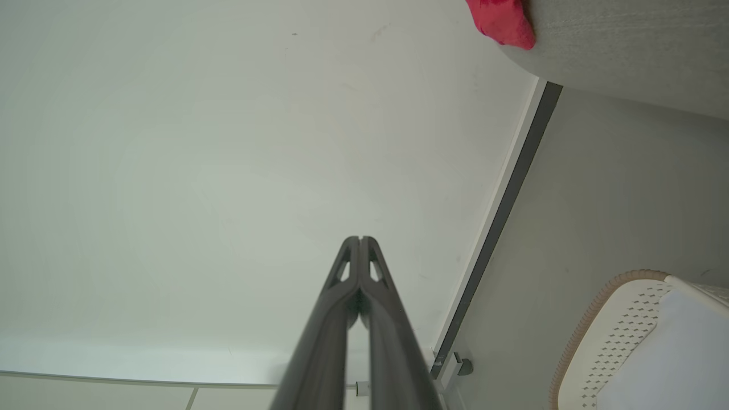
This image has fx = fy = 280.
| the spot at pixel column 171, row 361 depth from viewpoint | 40.4 inches |
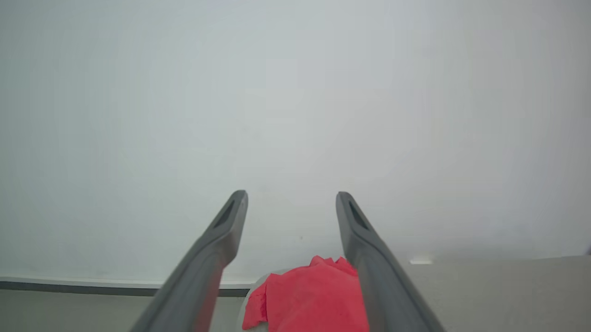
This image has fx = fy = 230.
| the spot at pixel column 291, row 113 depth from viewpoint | 23.2 inches |
